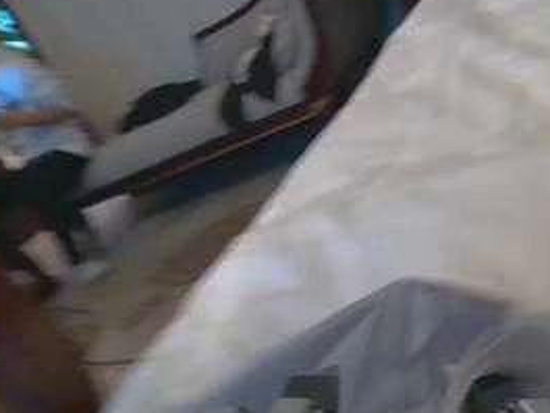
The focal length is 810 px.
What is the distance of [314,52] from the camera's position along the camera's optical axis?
3.101 m

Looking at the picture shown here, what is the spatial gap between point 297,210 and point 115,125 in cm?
391.2

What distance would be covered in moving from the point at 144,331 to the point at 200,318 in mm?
2040

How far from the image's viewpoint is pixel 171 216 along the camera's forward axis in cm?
390.7

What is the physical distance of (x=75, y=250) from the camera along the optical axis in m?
3.806

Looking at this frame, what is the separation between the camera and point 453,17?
1.328 m

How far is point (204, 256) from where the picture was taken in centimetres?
309.5

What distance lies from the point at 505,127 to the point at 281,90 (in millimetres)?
2519

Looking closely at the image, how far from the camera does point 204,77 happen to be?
4168 mm

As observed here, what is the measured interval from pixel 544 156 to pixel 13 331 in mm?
546

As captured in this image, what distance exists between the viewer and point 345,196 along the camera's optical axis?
803 mm

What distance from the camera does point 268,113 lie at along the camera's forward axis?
3290mm

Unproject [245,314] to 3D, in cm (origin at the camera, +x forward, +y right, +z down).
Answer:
(70.3, -2.3, 9.3)

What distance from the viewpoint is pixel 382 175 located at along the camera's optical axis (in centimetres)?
81.6

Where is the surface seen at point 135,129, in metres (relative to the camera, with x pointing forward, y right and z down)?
(3.869, -0.636, -0.356)

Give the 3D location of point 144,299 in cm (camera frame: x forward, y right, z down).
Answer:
(303.8, -47.0, 34.2)

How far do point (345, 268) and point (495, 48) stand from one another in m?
0.505
